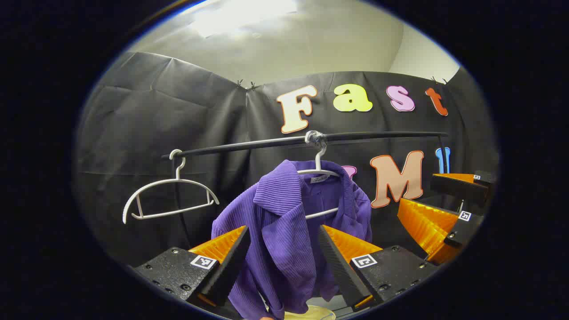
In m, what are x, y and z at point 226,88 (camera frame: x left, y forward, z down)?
(0.364, 0.746, -0.527)

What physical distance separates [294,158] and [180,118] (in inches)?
23.59

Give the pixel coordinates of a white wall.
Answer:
(422, 58)

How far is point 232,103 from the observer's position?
781 mm

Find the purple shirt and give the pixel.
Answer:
[284,222]

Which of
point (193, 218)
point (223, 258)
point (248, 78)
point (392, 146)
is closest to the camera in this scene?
point (223, 258)

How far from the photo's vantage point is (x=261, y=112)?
85.5cm

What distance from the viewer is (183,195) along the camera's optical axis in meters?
0.45

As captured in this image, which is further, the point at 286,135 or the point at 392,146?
the point at 286,135

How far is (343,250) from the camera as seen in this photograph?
7.9 cm

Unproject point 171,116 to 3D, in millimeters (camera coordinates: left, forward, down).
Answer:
(469, 428, -214)

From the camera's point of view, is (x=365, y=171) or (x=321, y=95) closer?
(x=365, y=171)

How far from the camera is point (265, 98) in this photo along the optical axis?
863 mm

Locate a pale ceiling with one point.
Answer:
(311, 40)

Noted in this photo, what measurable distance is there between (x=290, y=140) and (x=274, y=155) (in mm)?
507

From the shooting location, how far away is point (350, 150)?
0.61 metres

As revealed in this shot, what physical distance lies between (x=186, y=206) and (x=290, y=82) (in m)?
0.98

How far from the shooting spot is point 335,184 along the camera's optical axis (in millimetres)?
279

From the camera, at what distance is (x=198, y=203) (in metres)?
0.50

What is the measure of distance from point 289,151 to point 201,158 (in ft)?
1.44
